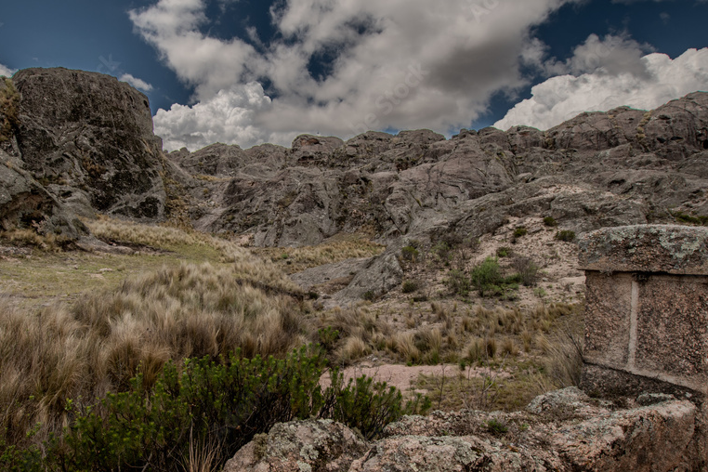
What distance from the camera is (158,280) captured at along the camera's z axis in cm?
926

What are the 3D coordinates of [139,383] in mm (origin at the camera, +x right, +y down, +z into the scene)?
(-1350, 926, 2146)

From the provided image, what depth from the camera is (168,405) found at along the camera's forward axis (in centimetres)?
194

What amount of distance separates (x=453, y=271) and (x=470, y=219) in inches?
168

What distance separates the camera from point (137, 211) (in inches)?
1175

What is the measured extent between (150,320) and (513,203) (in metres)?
14.3

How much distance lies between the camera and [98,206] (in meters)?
27.0

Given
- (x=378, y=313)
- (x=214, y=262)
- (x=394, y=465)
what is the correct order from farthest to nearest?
(x=214, y=262)
(x=378, y=313)
(x=394, y=465)

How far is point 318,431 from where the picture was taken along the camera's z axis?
191 cm

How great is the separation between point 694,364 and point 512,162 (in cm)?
5064

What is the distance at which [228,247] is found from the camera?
81.6 ft

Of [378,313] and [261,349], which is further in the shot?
[378,313]

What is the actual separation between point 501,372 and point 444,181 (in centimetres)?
3485

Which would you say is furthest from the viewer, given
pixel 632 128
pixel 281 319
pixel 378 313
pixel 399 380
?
pixel 632 128

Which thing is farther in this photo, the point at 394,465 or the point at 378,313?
the point at 378,313

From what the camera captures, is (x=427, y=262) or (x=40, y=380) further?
(x=427, y=262)

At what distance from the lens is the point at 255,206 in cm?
3857

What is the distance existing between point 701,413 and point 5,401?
463 centimetres

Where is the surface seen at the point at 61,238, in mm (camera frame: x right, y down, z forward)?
(-9637, 68, 11296)

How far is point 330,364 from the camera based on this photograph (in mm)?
5687

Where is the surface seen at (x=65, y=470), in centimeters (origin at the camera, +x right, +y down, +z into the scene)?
(-134, 109, 151)

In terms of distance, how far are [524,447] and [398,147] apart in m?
65.7

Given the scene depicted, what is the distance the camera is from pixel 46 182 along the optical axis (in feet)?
76.4
